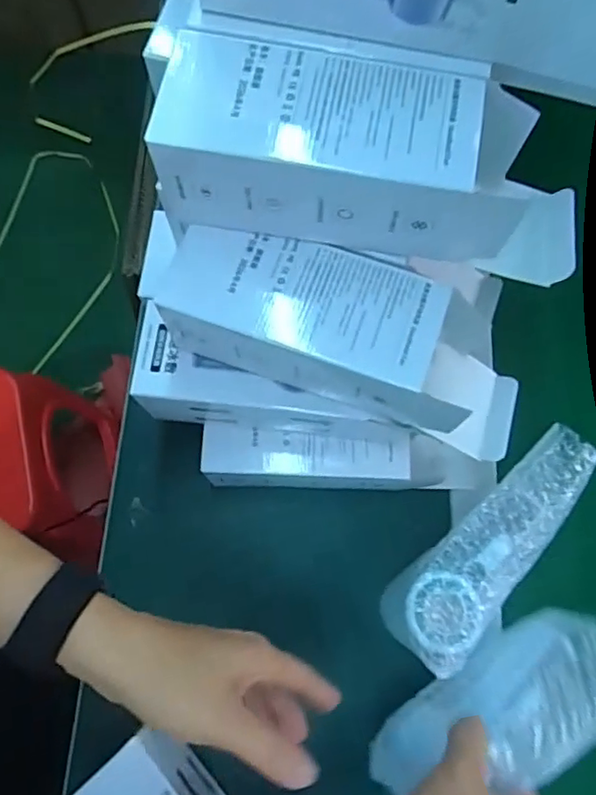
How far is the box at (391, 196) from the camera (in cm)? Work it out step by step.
Edge pixels: (146, 125), (574, 194)
Real size ≈ 23.6 cm
Size in the image = √((574 − 146)² + (194 − 125)²) = 434 px
Focal length ≈ 590 px
Distance from the camera = focal length × real size ÷ size in the image = 590 × 23.6 ÷ 434 = 32.1 cm
